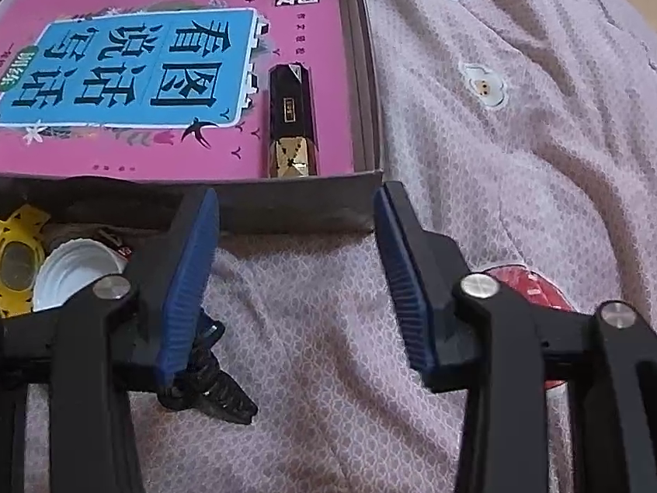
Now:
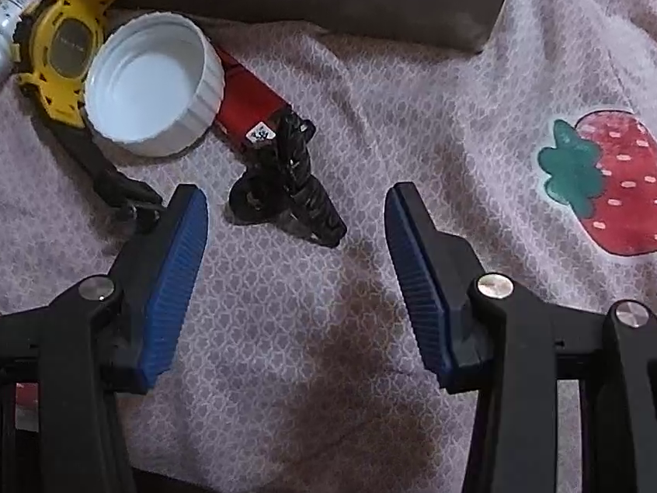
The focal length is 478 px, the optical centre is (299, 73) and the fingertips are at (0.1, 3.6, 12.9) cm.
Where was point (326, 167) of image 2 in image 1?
[236, 359]
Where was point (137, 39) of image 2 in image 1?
[70, 258]
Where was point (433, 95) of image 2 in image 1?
[321, 291]
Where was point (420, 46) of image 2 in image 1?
[313, 235]
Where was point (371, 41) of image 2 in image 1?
[269, 238]
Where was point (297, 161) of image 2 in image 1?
[205, 365]
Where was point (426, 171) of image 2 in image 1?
[321, 355]
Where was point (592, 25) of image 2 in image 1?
[479, 184]
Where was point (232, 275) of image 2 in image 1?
[168, 451]
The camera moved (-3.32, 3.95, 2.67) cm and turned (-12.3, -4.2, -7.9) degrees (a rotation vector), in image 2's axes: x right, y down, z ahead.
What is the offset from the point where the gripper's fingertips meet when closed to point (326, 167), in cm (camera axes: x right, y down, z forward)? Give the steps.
Match in image 1: (236, 359)
Lens distortion: too large to triangulate
Estimated depth ~ 15.4 cm
Right of the camera = (x - centre x) * depth / focal length = (326 - 299) * 15.4 / 478 = 0.9 cm
Down from the camera = (y - centre y) * depth / focal length = (167 - 73) * 15.4 / 478 = 3.0 cm
From the fingertips = (right, down, depth) - fingertips = (0.9, 3.0, 15.4) - (0.1, 3.6, 12.9) = (0.8, -0.6, 2.5) cm
Would the fingertips close on that exact spot? no
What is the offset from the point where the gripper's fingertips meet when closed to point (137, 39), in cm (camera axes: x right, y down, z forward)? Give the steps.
Match in image 1: (70, 258)
Lens distortion: too large to triangulate
Estimated depth ~ 17.1 cm
Right of the camera ~ -6.1 cm
Down from the camera ~ -1.2 cm
From the fingertips = (right, down, depth) - fingertips = (-6.1, -1.2, 17.1) - (0.1, 3.6, 12.9) = (-6.2, -4.8, 4.2) cm
Would the fingertips close on that exact spot? no
